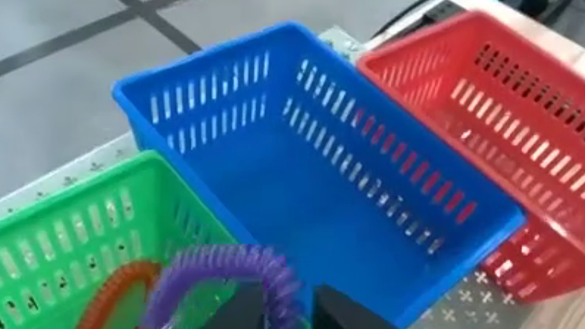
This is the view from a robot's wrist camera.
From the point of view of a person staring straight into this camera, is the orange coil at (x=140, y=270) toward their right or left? right
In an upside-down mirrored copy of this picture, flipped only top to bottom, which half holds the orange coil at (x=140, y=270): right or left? left
